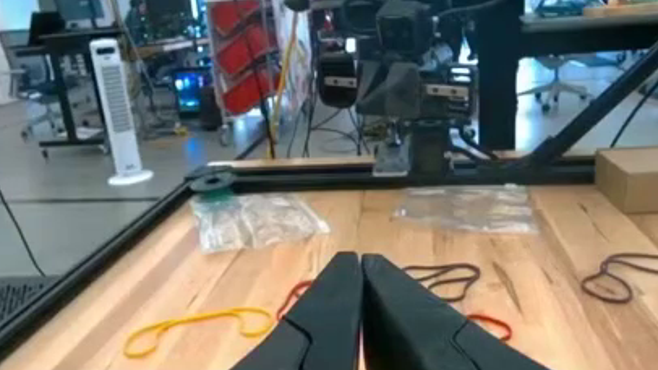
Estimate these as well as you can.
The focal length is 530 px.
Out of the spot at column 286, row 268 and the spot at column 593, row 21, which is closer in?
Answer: The spot at column 286, row 268
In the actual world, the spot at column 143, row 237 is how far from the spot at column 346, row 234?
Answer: 264 mm
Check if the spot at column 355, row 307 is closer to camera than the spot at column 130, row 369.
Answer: Yes
